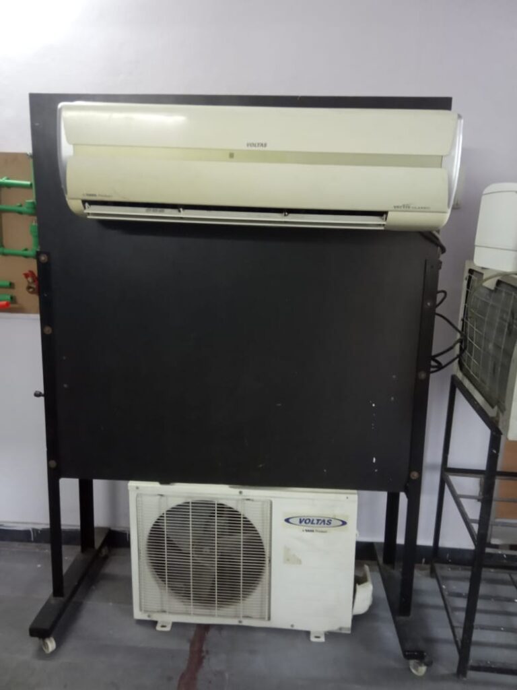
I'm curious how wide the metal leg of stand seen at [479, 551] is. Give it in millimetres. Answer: 25
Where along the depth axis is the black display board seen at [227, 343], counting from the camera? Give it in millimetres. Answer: 2156
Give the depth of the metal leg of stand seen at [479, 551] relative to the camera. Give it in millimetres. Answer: 2102
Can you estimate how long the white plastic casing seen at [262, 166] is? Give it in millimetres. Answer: 1050
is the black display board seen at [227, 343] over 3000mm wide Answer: No
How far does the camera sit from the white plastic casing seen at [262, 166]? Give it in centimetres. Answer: 187.5
